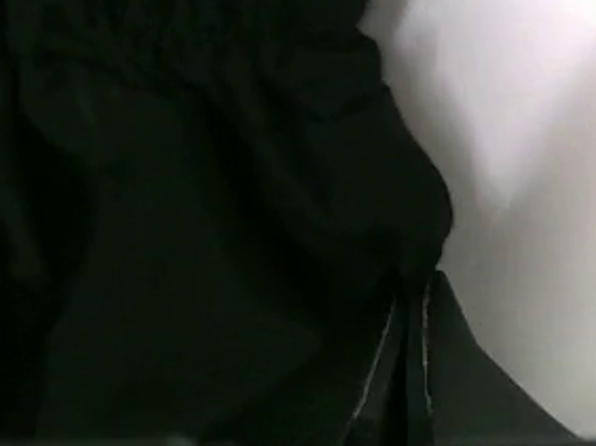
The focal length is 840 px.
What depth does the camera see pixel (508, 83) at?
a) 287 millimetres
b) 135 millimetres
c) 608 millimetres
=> b
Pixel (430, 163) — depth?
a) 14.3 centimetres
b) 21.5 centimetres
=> a
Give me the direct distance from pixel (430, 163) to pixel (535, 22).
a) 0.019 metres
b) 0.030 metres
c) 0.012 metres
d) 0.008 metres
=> b
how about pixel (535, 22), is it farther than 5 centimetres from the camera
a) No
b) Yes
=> b
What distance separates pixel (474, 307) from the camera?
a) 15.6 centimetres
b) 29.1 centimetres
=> a
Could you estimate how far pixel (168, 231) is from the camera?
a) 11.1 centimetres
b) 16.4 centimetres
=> b
